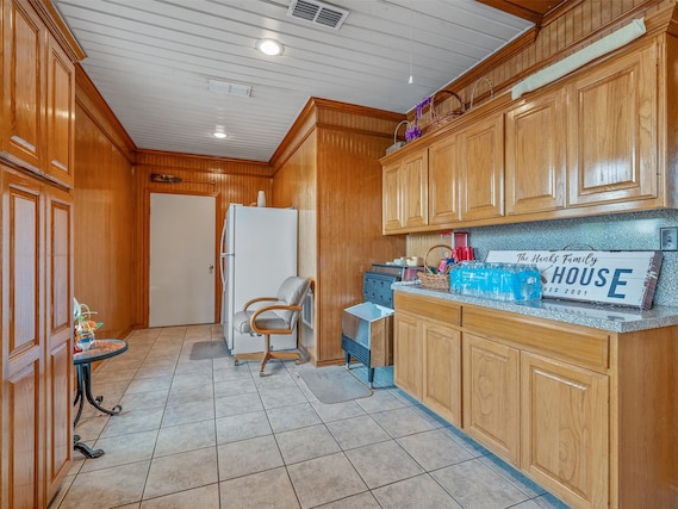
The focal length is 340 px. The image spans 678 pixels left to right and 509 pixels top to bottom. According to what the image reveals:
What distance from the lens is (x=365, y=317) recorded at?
309 cm

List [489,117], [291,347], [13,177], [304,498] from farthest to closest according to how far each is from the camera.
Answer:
1. [291,347]
2. [489,117]
3. [304,498]
4. [13,177]

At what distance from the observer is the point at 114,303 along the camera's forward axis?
14.3 ft

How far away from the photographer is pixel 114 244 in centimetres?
443

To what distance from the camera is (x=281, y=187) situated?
5.36 metres

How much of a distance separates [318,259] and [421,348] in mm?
1540

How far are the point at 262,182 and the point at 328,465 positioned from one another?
4978mm

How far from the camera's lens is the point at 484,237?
273cm

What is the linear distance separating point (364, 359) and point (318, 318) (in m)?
0.77

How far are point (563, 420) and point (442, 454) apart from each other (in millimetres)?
795

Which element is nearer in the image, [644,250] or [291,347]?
[644,250]

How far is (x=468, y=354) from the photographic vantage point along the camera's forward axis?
2038mm

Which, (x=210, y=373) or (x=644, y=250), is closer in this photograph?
(x=644, y=250)

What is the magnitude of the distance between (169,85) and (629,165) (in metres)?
3.58

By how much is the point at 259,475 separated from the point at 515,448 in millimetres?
1348

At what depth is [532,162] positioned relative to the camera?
200 centimetres

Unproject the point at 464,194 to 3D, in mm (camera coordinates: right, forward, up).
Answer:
(921, 2505, 438)

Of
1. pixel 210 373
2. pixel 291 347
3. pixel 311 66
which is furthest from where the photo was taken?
pixel 291 347

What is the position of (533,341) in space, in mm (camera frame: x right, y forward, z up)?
(931, 1628, -416)

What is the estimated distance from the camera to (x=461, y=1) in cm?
213

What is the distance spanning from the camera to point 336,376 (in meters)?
3.32

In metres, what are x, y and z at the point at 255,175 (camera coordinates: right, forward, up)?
(-1.46, 6.02, 1.38)

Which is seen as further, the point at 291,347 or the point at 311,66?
the point at 291,347
